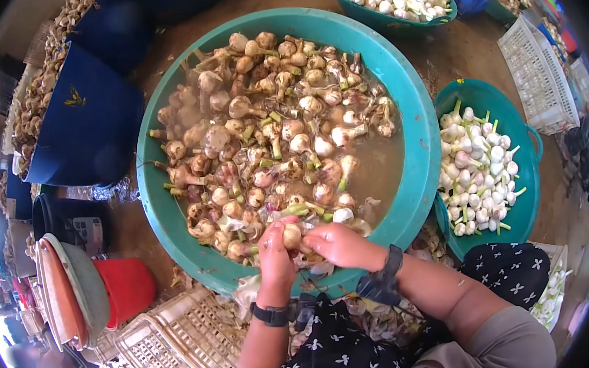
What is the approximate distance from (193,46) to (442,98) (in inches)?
27.98

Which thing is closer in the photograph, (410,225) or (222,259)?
(410,225)

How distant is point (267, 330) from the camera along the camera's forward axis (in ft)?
0.950

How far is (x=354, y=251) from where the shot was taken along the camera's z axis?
300 millimetres

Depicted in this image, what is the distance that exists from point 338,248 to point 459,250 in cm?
36.1

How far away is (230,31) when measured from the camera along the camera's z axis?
483 mm

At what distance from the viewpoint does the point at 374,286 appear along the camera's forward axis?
0.841 ft

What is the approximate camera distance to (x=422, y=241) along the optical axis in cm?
50.9

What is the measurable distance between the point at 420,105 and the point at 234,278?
1.881ft

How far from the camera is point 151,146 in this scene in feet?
1.591

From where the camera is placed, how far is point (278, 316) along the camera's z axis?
0.959 ft

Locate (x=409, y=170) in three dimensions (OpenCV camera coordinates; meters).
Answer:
(0.275, -0.032, 0.465)

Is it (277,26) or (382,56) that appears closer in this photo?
(382,56)

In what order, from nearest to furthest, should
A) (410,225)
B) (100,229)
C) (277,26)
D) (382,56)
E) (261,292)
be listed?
(261,292)
(410,225)
(382,56)
(277,26)
(100,229)

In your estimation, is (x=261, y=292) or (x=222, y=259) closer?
(x=261, y=292)

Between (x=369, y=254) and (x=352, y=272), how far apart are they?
12.7 cm

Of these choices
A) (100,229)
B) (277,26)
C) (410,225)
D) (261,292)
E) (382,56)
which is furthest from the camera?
(100,229)

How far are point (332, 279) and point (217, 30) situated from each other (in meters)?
0.702

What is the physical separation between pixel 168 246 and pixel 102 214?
0.658 metres

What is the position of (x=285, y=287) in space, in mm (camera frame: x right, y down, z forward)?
(-12, 167, 319)

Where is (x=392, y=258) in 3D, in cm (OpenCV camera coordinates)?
(14.5, 10.8, 28.1)

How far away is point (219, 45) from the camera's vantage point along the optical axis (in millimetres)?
519

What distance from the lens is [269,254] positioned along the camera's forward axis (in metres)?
0.316
